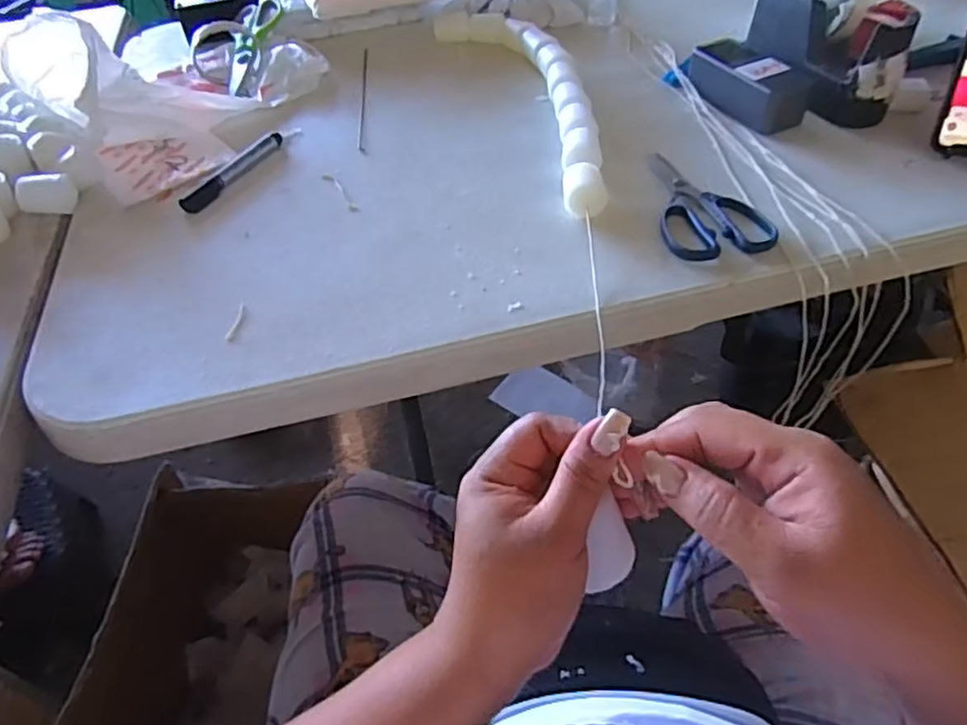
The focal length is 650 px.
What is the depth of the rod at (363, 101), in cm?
78.6
